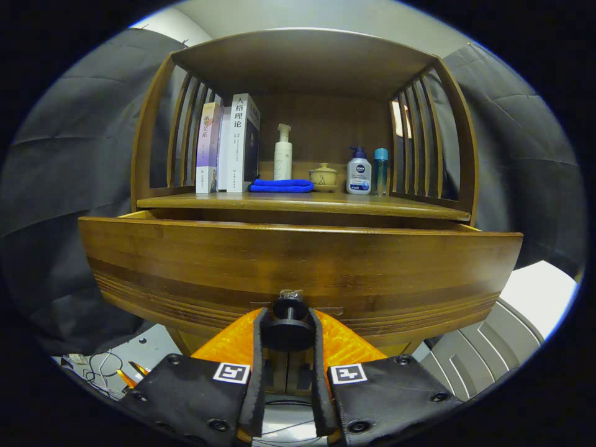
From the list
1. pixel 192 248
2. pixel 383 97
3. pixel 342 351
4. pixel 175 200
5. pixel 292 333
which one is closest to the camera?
pixel 342 351

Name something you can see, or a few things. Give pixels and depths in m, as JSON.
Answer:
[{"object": "soft blue cloth", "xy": [282, 185], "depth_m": 0.422}, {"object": "drawer", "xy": [300, 267], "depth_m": 0.143}]

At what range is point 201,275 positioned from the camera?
0.15m

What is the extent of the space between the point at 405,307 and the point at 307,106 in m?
0.64

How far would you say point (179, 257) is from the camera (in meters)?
0.14

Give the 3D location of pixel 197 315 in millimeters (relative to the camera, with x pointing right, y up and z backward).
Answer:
(-93, -97, -153)

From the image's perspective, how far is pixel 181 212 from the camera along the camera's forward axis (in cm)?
29.1

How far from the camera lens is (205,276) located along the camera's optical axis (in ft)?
0.48

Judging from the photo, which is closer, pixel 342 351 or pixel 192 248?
pixel 342 351

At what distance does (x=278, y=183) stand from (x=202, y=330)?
347mm

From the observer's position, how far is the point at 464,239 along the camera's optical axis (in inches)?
5.46

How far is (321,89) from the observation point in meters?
0.48

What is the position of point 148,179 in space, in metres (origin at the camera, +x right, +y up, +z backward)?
(-0.256, 0.090, -0.274)

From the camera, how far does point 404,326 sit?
0.492ft

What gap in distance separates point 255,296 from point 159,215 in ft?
0.79

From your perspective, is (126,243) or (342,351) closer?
(342,351)

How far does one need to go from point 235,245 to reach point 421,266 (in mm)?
147

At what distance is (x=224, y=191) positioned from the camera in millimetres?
433
